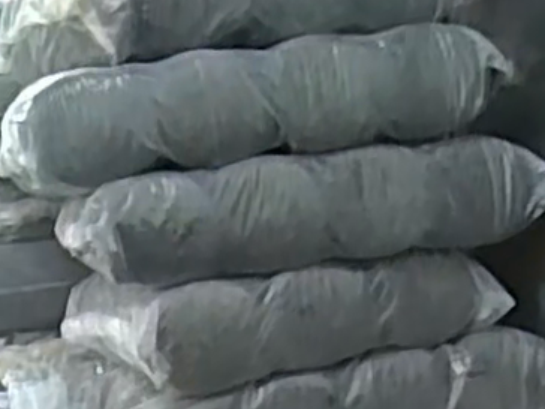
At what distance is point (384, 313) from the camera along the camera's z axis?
1732 millimetres

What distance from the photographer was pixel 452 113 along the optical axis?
1700mm

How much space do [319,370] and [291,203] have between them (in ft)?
0.98

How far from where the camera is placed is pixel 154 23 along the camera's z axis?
1625 millimetres

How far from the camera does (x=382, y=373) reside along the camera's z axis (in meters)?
1.76

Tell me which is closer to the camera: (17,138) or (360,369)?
(17,138)

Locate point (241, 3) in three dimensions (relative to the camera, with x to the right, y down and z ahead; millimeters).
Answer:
(-52, -331, 1682)

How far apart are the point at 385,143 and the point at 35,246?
3.138 feet

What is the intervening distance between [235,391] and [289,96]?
1.628ft

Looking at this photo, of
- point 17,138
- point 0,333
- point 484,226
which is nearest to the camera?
point 17,138

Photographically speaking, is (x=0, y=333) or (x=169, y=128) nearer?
(x=169, y=128)

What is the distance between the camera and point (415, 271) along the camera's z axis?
1747 mm

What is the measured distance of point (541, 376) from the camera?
5.961ft

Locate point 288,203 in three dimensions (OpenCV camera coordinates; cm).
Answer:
(2.6, -0.2, 166.6)

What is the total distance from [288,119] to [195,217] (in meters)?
0.22

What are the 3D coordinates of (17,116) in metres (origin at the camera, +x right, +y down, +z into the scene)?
(-0.400, -0.138, 1.561)

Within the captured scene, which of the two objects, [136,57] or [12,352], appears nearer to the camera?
[136,57]

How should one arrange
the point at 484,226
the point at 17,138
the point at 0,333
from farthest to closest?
the point at 0,333, the point at 484,226, the point at 17,138

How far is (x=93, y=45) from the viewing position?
1.66m

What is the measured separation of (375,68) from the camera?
1694 millimetres

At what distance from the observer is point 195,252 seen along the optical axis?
5.325 ft

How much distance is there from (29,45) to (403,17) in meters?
0.67

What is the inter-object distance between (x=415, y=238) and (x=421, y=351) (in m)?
0.21
